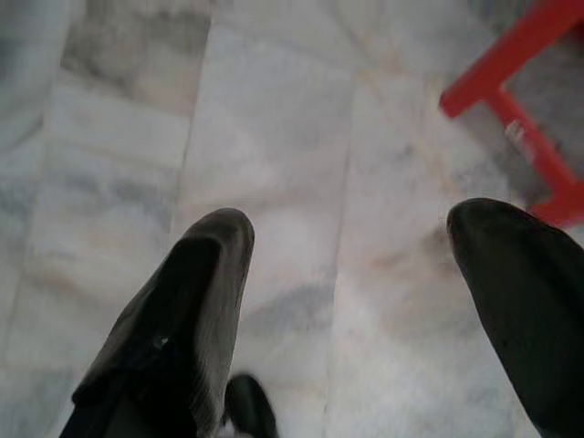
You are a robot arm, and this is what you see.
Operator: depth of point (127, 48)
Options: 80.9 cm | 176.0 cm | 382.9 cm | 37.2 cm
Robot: 80.9 cm
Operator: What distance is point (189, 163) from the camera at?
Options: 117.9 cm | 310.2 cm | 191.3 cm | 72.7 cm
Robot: 72.7 cm
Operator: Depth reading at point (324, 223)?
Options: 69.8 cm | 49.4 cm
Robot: 69.8 cm
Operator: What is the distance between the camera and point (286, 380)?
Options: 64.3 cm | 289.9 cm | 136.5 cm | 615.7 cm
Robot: 64.3 cm
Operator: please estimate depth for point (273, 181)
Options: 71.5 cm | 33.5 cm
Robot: 71.5 cm
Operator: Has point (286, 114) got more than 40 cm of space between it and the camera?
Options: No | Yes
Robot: Yes
